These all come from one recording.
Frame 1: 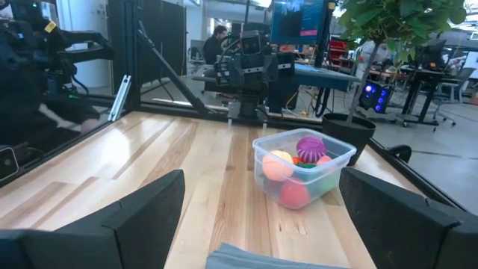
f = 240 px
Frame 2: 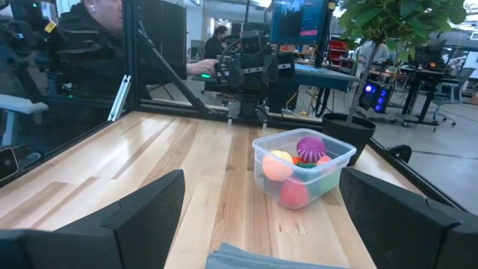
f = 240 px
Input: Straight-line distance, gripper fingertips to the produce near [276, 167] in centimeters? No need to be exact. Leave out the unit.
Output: 27
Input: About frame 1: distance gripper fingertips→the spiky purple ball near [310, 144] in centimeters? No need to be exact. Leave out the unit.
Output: 37
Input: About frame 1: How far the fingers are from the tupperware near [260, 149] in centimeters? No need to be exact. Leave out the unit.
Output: 28
